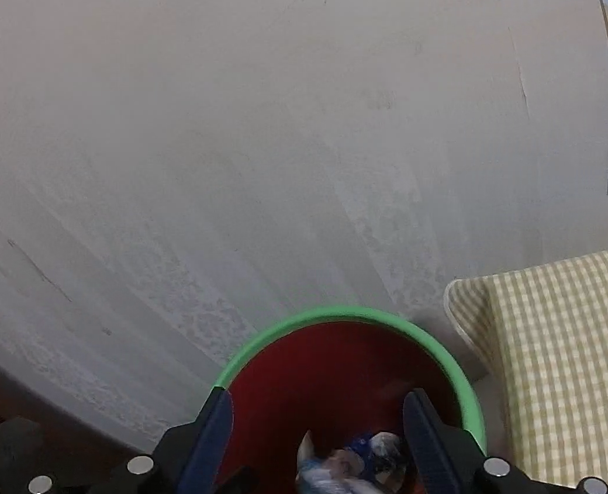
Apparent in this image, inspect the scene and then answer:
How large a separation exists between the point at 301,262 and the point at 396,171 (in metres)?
0.151

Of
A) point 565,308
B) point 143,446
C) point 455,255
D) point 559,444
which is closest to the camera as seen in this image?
point 559,444

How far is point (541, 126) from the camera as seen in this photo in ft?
1.204

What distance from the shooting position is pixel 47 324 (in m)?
0.393

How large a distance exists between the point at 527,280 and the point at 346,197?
205mm

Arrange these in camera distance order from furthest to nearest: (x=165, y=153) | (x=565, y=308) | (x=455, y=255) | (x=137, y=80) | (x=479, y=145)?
(x=455, y=255)
(x=479, y=145)
(x=165, y=153)
(x=137, y=80)
(x=565, y=308)

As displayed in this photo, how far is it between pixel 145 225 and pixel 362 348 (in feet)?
0.835

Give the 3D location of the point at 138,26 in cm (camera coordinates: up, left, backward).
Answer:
(20.0, 14.3, -24.8)

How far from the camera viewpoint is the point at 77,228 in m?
0.338

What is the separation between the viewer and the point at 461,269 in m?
0.476

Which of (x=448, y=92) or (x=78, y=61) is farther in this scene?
(x=448, y=92)

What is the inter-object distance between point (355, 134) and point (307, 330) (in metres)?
0.198

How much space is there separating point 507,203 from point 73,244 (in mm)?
537

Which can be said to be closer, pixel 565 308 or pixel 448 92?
pixel 565 308

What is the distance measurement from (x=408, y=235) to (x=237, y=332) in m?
0.255

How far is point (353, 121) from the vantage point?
13.37 inches

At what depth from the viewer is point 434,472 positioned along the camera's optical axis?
0.248 feet

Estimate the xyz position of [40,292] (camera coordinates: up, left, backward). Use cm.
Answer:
(-4.2, 33.7, -36.5)

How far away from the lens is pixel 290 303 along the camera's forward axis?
0.454 metres

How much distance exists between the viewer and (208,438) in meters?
0.086

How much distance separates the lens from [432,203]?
408 millimetres

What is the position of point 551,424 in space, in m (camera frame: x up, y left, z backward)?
(-0.110, -0.165, -0.174)

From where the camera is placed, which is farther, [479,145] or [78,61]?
[479,145]
